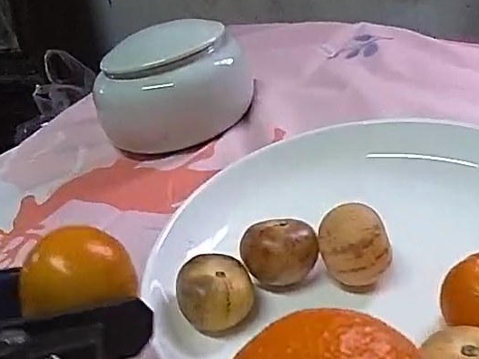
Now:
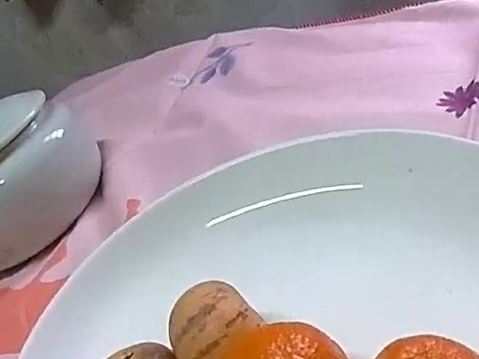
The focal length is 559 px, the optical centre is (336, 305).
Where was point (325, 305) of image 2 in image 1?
[423, 234]
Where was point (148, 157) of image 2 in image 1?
[294, 101]
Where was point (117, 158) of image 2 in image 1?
[267, 94]
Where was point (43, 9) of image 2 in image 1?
out of view
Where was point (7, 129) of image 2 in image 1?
[189, 44]
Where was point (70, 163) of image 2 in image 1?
[234, 87]
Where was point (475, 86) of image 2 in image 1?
out of view
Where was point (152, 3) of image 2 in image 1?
out of view
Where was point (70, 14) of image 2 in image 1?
out of view
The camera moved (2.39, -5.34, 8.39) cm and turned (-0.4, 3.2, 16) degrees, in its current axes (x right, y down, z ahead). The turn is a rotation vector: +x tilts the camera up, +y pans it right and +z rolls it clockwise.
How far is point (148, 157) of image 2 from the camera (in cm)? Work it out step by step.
Match in image 1: (294, 101)
Lens distortion: too large to triangulate
Depth ≈ 36.2 cm
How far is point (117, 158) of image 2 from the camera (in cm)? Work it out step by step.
Match in image 1: (267, 94)
Lens distortion: too large to triangulate
Depth ≈ 37.7 cm
